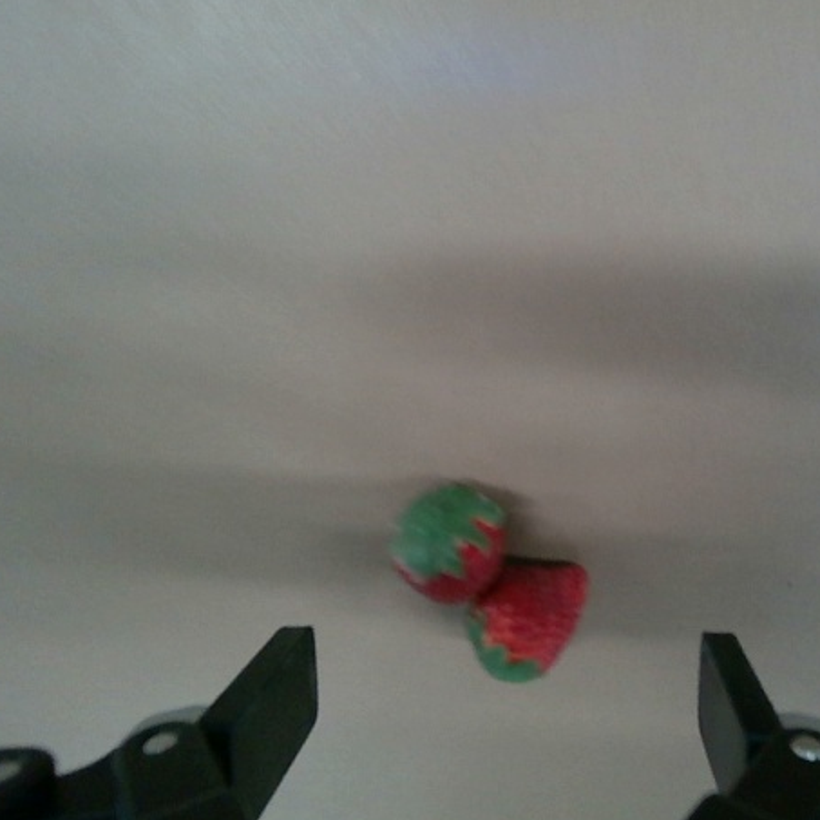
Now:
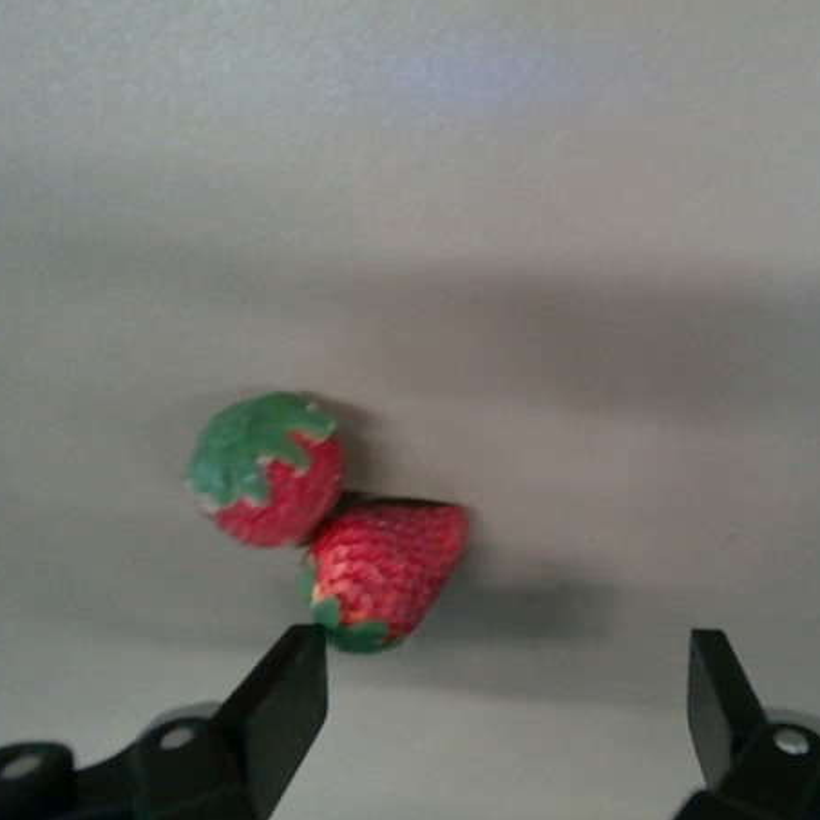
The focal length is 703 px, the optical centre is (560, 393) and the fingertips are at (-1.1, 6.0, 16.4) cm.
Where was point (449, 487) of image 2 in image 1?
[577, 552]
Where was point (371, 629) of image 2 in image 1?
[530, 665]
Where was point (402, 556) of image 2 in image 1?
[549, 610]
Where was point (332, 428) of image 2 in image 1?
[499, 514]
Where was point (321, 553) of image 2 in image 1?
[491, 608]
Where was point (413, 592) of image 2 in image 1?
[558, 636]
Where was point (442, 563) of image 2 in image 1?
[576, 613]
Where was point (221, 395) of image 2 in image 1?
[402, 482]
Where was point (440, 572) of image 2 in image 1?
[575, 619]
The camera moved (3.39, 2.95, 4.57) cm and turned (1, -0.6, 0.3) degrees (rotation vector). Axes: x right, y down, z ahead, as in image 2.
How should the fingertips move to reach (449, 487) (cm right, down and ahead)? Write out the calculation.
Match in image 1: (577, 552)
Lens distortion: small
With the camera's turn undone = (577, 552) rotated by (-1, 0.6, -0.3) degrees = (585, 565)
Shift in x = 585 − 449 = 136 px
Pixels from centre = 585 − 560 = 25 px
Depth = (focal length × move right − pixels from centre × move ahead) ÷ shift = (703 × 3.39 − 25 × 4.57) ÷ 136 = (2383.17 − 114.25) ÷ 136 = 2268.92 ÷ 136 = 16.7 cm
Right of the camera = (x − centre x) × depth ÷ focal length = (449 − 560) × 16.7 ÷ 703 = -2.6 cm
Down from the camera = (y − centre y) × depth ÷ focal length = (487 − 393) × 16.7 ÷ 703 = 2.2 cm
From the fingertips = (right, down, depth) − fingertips = (-2.6, 2.2, 16.7) − (-1.1, 6.0, 16.4) = (-1.5, -3.8, 0.3) cm
Between the fingers? no
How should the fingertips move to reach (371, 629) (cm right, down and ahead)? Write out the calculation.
Match in image 1: (530, 665)
Lens distortion: small
With the camera's turn undone = (530, 665) rotated by (-1, 0.6, -0.3) degrees = (539, 679)
Shift in x = 539 − 371 = 168 px
Pixels from centre = 539 − 560 = -21 px
Depth = (focal length × move right − pixels from centre × move ahead) ÷ shift = (703 × 3.39 − (-21) × 4.57) ÷ 168 = (2383.17 − (-95.97)) ÷ 168 = 2479.14 ÷ 168 = 14.8 cm
Right of the camera = (x − centre x) × depth ÷ focal length = (371 − 560) × 14.8 ÷ 703 = -4.0 cm
Down from the camera = (y − centre y) × depth ÷ focal length = (629 − 393) × 14.8 ÷ 703 = 5.0 cm
From the fingertips = (right, down, depth) − fingertips = (-4.0, 5.0, 14.8) − (-1.1, 6.0, 16.4) = (-2.9, -1.0, -1.6) cm
Between the fingers? maybe
